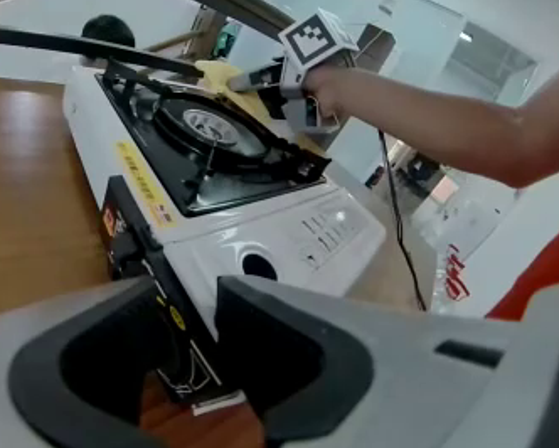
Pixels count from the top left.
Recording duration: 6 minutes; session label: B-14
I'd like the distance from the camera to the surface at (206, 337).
0.114 metres.

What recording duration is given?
6 minutes

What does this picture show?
It shows a gripper's view of a white portable stove on a wooden surface, with a person's arm reaching in from the right.

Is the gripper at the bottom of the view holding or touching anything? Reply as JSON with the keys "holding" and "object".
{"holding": "unclear", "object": "a black box-like item with colored labels is by the jaws, but contact can't be confirmed"}

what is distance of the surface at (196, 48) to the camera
1.890 metres.

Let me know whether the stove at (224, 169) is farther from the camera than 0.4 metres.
No.

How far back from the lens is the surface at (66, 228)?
0.154 metres.

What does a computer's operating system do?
It manages the computer's hardware and lets other programs run on it.

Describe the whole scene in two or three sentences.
A white portable stove with a black top and a round burner sits on a wooden surface, seen at a tilt. A person's arm reaches in from the right, by a device with a black-and-white marker cube and something yellow at the stove's edge. Dark gripper jaws fill the bottom of the view, and a bright room with pale walls is behind.

